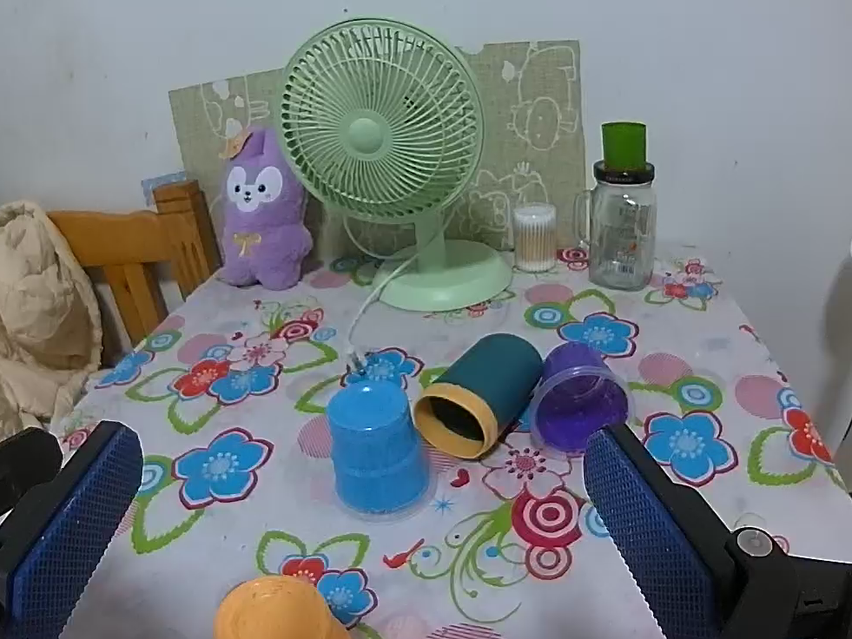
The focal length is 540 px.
**Which vertical direction in the frame gets the purple cup located at (580, 395) over to the green fan?**
Up

**In the frame, is the green fan to the right or to the left of the purple cup located at (580, 395)?**
Left

**Taking the blue cup located at (377, 450) as the reference point, is the purple cup located at (580, 395) to the right or to the left in the picture?**
Right

**Does the blue cup located at (377, 450) have a width smaller than 0.1 meters?**
Yep

**The green fan is the goal: which vertical direction on screen gets the blue cup located at (377, 450) there?**
Up

**Judging by depth from the camera, is the green fan farther or closer than the blue cup located at (377, 450)?**
Farther

